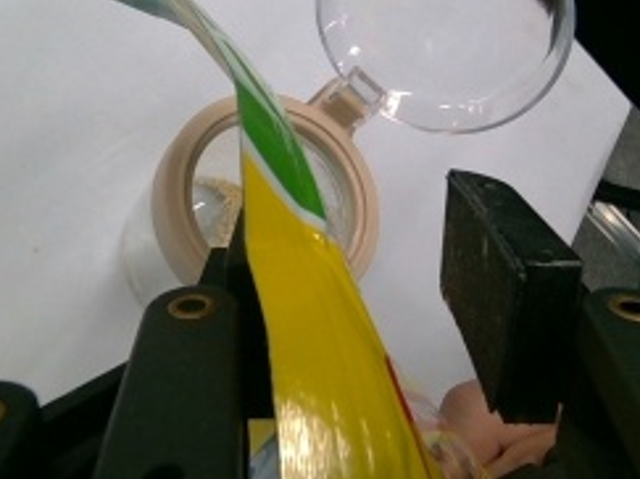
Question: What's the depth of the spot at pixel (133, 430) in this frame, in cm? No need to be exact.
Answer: 6 centimeters

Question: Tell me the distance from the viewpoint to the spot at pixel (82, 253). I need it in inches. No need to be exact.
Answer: 10 inches

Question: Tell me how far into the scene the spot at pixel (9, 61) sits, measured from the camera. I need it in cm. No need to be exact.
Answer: 25 centimeters

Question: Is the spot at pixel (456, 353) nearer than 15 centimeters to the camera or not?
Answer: no

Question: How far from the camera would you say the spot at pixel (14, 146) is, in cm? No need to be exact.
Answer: 25 centimeters

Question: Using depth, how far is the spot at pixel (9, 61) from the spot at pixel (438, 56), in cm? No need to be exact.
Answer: 19 centimeters

